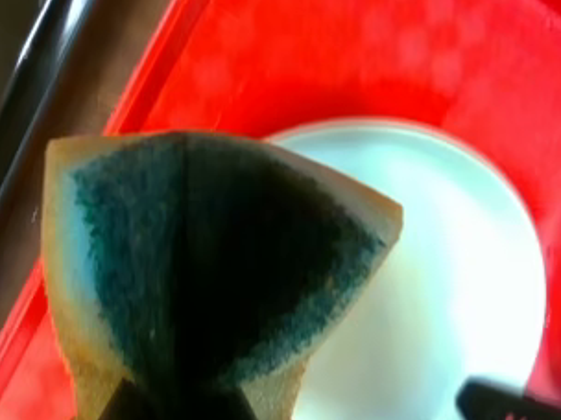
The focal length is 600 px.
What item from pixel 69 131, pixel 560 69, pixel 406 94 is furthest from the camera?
pixel 560 69

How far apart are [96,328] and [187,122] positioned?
13.4 cm

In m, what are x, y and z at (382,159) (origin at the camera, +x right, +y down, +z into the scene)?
(0.037, -0.019, 0.230)

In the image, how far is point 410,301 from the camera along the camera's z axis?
262 mm

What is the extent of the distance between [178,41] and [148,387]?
0.467ft

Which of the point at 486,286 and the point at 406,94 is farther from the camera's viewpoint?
the point at 486,286

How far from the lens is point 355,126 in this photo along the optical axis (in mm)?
220

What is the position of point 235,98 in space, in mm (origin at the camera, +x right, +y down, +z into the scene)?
(-16, -39, 207)

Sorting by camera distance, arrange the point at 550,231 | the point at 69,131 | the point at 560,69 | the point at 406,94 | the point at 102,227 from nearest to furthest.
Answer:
1. the point at 102,227
2. the point at 69,131
3. the point at 406,94
4. the point at 560,69
5. the point at 550,231

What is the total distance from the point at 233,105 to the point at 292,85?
0.023 metres

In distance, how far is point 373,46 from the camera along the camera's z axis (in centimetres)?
22.1

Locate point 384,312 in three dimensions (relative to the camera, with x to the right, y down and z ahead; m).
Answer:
(0.042, 0.042, 0.259)

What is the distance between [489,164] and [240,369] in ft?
0.659

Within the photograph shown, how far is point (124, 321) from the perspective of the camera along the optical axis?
0.252ft

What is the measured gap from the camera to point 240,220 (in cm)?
8.4

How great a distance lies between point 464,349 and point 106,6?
20.6 cm

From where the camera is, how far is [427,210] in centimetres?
24.8

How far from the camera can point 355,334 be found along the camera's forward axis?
0.844ft

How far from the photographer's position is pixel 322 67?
21.5 cm

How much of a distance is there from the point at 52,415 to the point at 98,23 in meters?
0.146

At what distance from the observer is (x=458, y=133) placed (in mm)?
246

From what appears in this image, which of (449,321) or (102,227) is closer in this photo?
(102,227)

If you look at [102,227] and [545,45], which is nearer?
[102,227]
